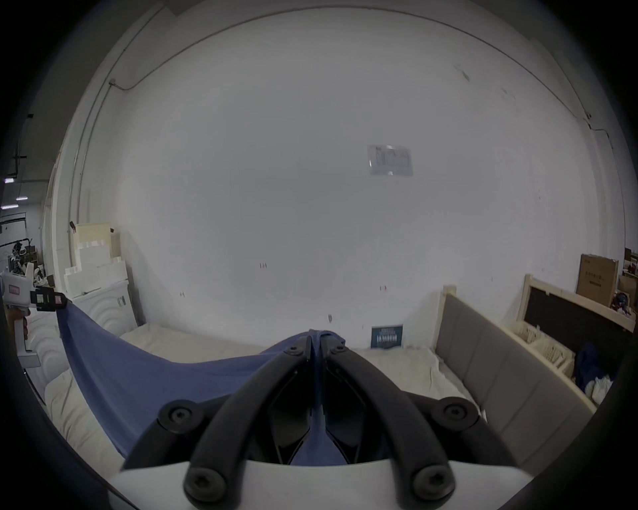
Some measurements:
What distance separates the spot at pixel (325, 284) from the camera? About 926 millimeters.
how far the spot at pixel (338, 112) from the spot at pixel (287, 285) About 947 millimeters.
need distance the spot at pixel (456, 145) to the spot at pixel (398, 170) About 427 millimeters.
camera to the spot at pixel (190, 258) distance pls About 994 millimeters.
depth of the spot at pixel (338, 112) About 800 millimeters.
